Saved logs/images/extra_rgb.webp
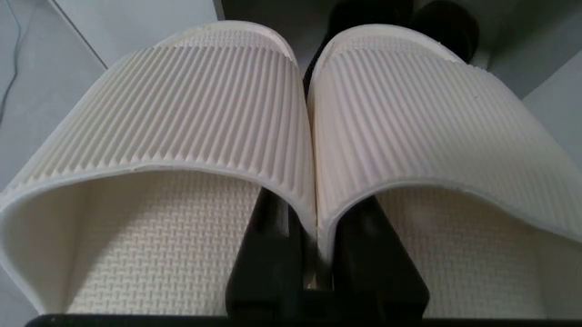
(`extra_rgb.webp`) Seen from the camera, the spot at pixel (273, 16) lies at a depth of 45.7 centimetres.
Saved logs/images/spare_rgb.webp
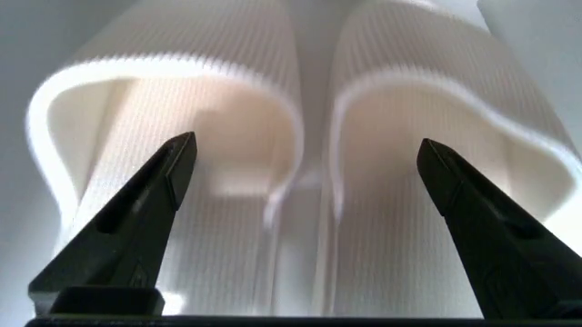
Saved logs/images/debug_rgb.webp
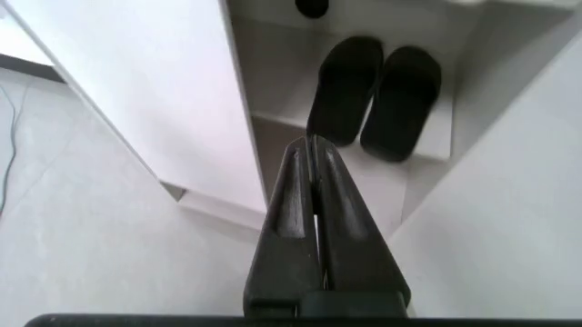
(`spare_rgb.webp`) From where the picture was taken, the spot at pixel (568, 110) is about 17.8 centimetres away.
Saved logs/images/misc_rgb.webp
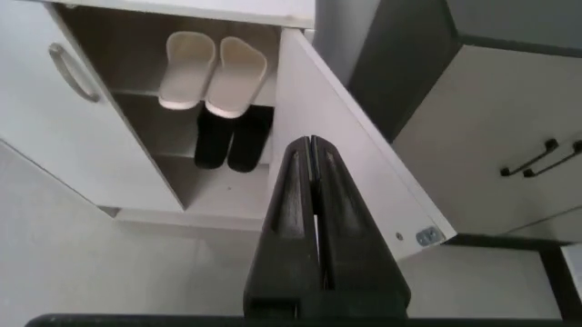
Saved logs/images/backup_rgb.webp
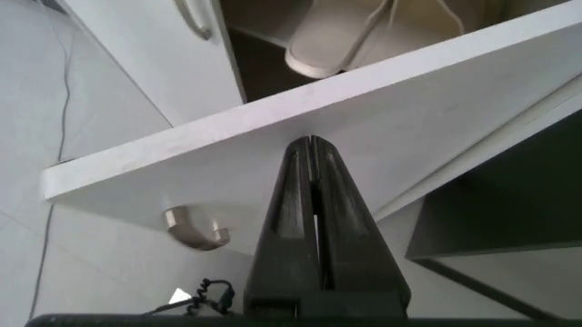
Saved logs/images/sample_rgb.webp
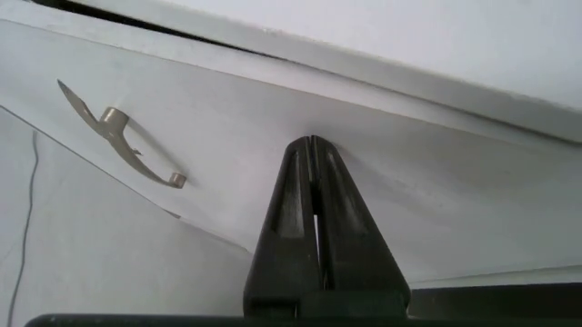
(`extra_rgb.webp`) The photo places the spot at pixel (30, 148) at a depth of 77.7 centimetres.
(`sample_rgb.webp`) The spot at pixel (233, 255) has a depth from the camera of 93.4 centimetres.
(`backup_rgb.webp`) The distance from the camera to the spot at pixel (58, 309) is 87.2 centimetres.
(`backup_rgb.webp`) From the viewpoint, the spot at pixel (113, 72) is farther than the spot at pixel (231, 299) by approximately 29.8 centimetres.
